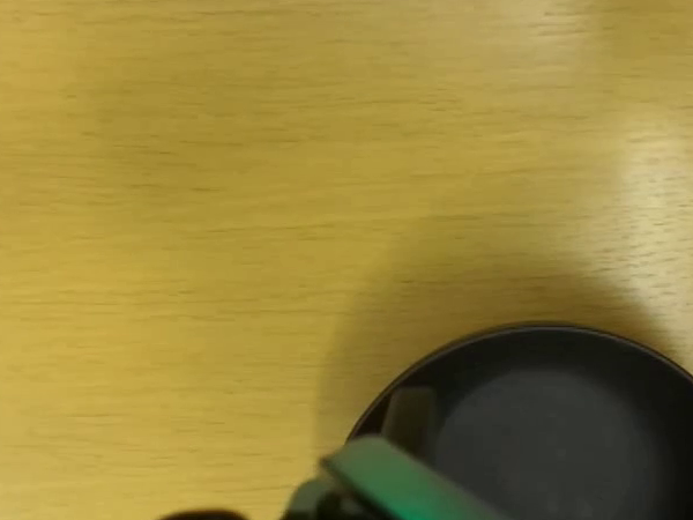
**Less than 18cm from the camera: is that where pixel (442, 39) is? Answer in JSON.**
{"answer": false}

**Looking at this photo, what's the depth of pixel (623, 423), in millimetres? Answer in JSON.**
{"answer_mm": 361}

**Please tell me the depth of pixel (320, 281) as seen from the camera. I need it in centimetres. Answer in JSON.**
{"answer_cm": 37.6}

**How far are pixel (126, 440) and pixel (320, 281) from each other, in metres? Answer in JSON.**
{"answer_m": 0.119}

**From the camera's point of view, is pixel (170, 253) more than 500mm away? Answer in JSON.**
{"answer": false}

